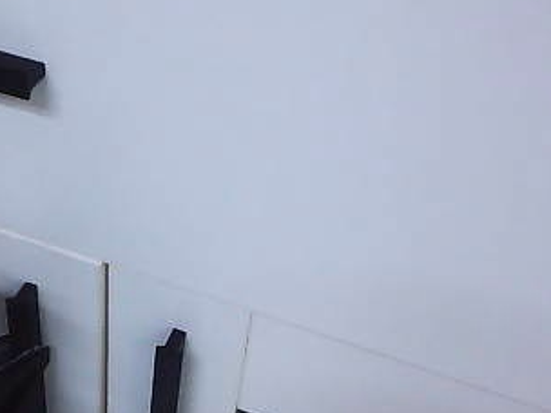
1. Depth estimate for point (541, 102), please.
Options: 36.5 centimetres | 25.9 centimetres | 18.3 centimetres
25.9 centimetres
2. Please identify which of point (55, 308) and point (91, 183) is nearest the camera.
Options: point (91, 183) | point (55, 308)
point (91, 183)
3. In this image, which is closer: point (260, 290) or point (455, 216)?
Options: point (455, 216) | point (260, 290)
point (455, 216)
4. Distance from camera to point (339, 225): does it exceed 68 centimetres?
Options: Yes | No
No
